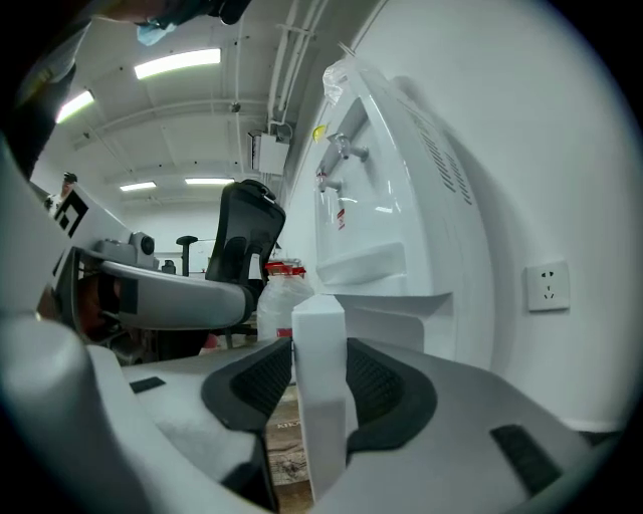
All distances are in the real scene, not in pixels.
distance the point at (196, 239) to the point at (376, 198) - 0.99 meters.
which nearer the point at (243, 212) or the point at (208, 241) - The point at (243, 212).
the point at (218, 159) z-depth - 2.71 meters.
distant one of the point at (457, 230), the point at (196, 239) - The point at (196, 239).
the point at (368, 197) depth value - 0.24 meters.
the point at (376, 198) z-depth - 0.22 meters.
